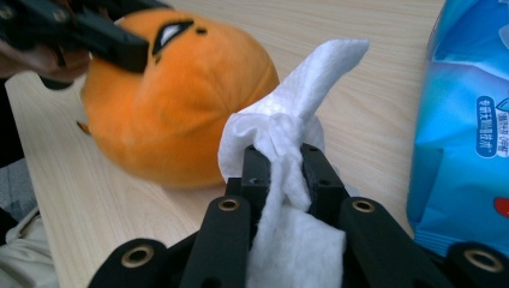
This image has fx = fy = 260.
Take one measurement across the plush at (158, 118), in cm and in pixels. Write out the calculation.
Actual size ≈ 9.7 cm
Opposite edges: (128, 172), (214, 20)
Apparent size = sqrt((214 - 128)^2 + (172 - 20)^2) = 175 px
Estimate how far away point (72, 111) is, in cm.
33.3
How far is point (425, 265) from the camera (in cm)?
5.0
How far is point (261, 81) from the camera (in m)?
0.135
